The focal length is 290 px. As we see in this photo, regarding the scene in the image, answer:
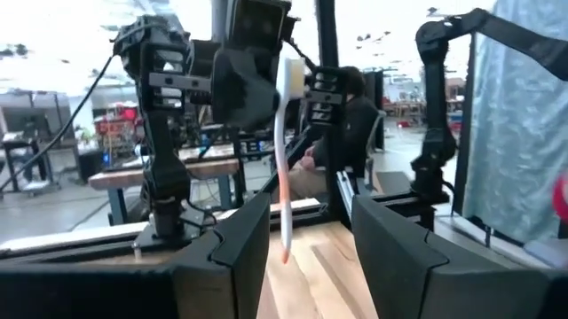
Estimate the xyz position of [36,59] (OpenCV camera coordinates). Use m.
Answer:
(-3.641, -1.494, 4.160)

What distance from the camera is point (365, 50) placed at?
463.4 centimetres

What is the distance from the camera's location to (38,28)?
403.9 cm

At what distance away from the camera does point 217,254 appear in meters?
0.06

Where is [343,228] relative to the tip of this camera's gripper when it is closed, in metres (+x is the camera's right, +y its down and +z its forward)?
(0.110, 0.120, 0.493)

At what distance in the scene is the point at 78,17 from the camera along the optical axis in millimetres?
4092

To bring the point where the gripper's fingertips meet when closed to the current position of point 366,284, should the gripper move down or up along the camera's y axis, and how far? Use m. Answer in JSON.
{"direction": "down", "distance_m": 0.156}

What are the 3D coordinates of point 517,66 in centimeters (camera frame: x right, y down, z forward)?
(142.2, -58.2, 174.1)

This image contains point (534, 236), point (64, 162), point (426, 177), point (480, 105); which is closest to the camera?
point (426, 177)

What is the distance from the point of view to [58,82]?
4.31 m

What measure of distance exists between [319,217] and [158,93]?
0.47m

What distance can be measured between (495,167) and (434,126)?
1.72 metres

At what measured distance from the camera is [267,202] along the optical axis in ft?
0.32

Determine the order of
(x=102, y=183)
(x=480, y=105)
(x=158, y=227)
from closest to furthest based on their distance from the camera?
(x=158, y=227)
(x=102, y=183)
(x=480, y=105)

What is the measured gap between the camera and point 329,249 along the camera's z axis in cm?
51.7

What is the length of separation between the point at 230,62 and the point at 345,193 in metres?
0.43

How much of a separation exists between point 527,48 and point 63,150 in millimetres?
5644

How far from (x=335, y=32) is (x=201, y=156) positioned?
132.3 centimetres

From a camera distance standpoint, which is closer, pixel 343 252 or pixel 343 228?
pixel 343 252

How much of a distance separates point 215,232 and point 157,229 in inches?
22.28

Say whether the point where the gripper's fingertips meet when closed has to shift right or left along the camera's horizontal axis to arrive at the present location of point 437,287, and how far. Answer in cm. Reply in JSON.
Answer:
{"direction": "right", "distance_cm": 2.0}

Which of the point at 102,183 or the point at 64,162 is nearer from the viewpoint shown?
the point at 102,183

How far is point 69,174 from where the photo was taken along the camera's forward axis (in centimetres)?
458.9

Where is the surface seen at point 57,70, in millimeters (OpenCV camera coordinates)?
(-3422, -1370, 4257)

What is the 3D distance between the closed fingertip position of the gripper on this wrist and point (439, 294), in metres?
0.06

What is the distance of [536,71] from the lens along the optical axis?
1652 mm
